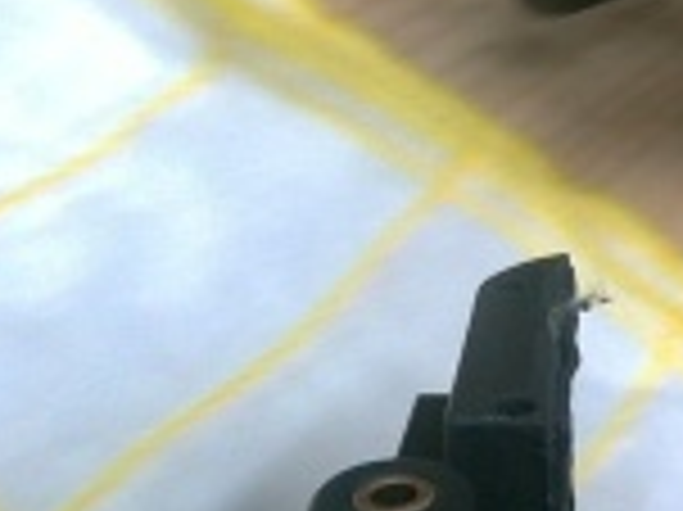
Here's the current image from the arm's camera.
Measured from the camera, point x=214, y=201 is 7.0in away.
Point x=196, y=214 sits 6.9in from the camera.
In this image, the depth of point x=314, y=305 is roughly 6.6in.
Depth-wise, of point x=621, y=156 and point x=20, y=250, the nearer is point x=20, y=250.
In camera coordinates, point x=160, y=160 has a depth of 7.1in.
Point x=653, y=246 is at a depth of 7.1in.
